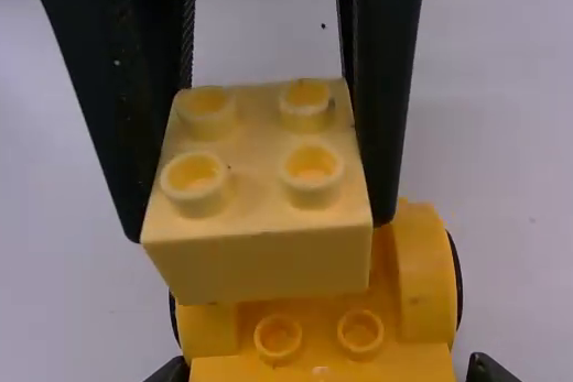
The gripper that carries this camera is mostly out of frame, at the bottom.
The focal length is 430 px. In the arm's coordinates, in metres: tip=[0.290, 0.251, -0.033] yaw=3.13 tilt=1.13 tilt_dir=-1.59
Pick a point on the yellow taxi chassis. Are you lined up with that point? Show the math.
Yellow taxi chassis: at (319, 375)
Going straight down, the gripper lands at: (332, 380)
Gap right in the image ≈ -0.003 m
Gap up in the image ≈ -0.004 m
Image right, in the arm's axes = (cos(yaw), sin(yaw)) = (cos(3.13), sin(3.13)) = (-1.000, 0.012)
Image up, in the arm's axes = (-sin(yaw), cos(yaw)) = (-0.012, -1.000)
Move = gap right × image right + gap up × image up = -0.003 × (-1.000, 0.012) + (-0.004) × (-0.012, -1.000) = (0.003, 0.004) m
Target = tip + move = (0.290, 0.251) + (0.003, 0.004) = (0.293, 0.255) m
Length of the move = √(0.003² + 0.004²) = 0.005 m
Lined up (within 0.02 m)? 0.005 < 0.02, so yes
